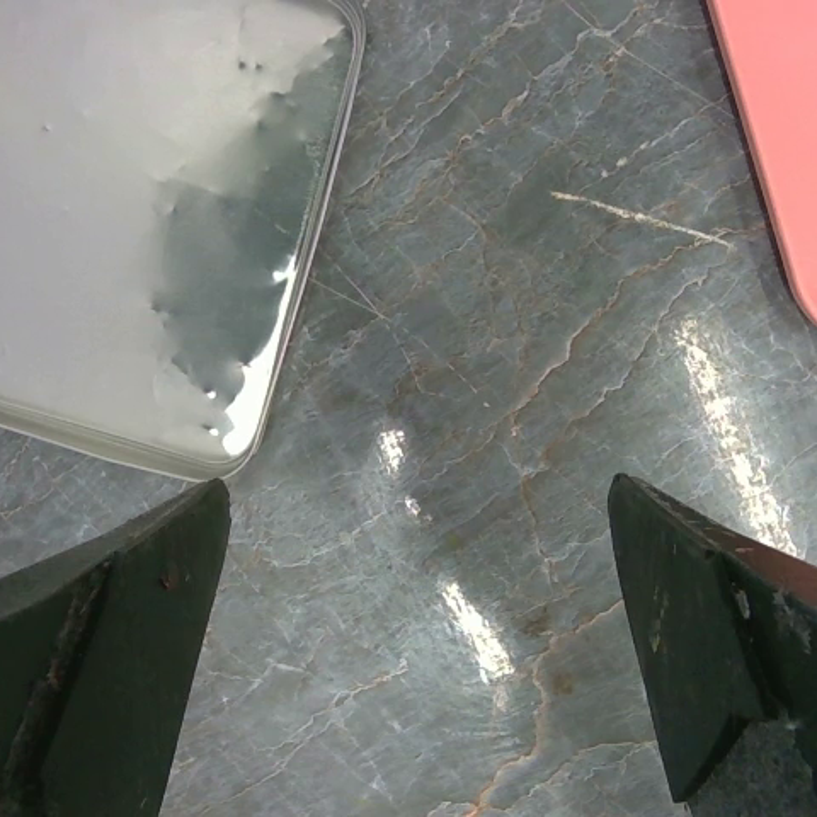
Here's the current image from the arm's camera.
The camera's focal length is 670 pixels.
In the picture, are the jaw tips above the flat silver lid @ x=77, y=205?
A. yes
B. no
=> B. no
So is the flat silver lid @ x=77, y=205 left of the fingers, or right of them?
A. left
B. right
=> A. left
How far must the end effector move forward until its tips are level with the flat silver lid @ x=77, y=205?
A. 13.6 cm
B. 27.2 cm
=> A. 13.6 cm
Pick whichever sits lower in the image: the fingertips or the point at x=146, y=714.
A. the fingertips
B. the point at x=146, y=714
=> B. the point at x=146, y=714
